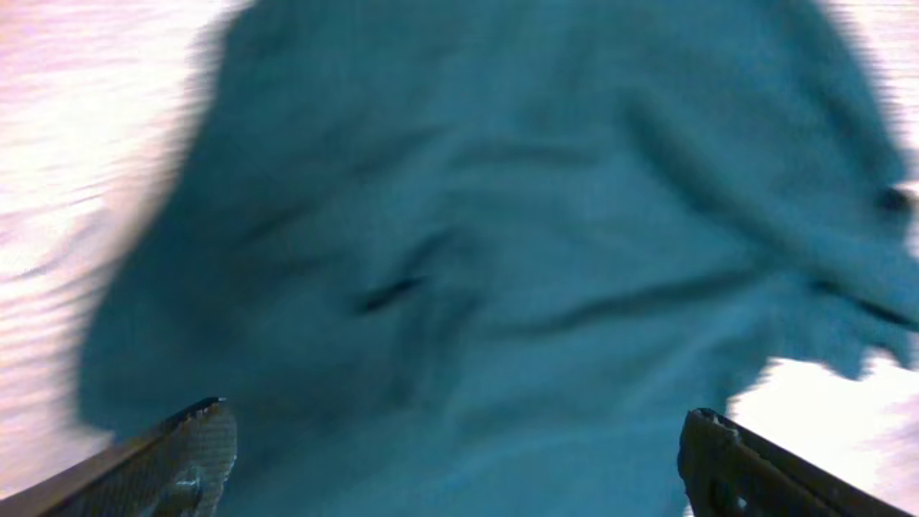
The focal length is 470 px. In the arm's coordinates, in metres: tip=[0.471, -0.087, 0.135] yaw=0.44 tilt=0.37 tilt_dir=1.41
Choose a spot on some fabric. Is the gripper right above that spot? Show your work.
Fabric: pixel (534, 207)
Spot straight below the gripper: (396, 286)
Error right in the image ≈ 0.071 m
Error up in the image ≈ 0.040 m
Image right, in the arm's axes = (cos(yaw), sin(yaw)) = (cos(0.44), sin(0.44)) = (0.905, 0.426)
Image up, in the arm's axes = (-sin(yaw), cos(yaw)) = (-0.426, 0.905)
Move = error right × image right + error up × image up = 0.071 × (0.905, 0.426) + 0.040 × (-0.426, 0.905) = (0.047, 0.066) m
Target = tip + move = (0.471, -0.087) + (0.047, 0.066) = (0.518, -0.021) m
Length of the move = √(0.047² + 0.066²) = 0.081 m
Lined up (within 0.02 m)? 0.081 ≥ 0.02, so no
